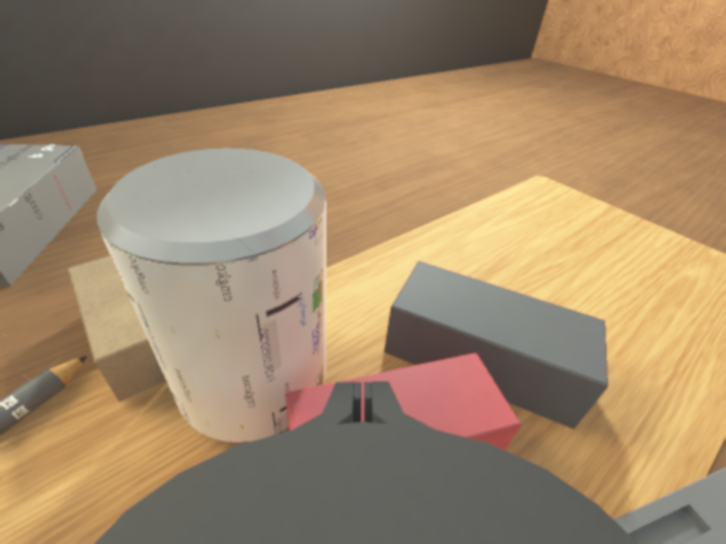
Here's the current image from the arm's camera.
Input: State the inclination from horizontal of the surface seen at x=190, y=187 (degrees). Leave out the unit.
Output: 0
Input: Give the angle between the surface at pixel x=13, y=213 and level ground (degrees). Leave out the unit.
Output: 89
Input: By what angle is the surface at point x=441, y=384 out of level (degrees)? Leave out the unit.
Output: 0
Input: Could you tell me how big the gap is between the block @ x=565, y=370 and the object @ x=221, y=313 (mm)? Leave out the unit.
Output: 34
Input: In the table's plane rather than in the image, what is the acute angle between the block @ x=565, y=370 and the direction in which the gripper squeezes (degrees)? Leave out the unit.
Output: 25
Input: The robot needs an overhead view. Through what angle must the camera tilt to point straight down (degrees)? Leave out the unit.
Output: 50
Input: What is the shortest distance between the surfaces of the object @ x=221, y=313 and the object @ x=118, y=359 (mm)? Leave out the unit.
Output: 5
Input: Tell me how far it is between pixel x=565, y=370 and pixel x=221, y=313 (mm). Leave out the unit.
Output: 146
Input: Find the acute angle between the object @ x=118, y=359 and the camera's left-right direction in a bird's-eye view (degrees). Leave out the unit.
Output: 53
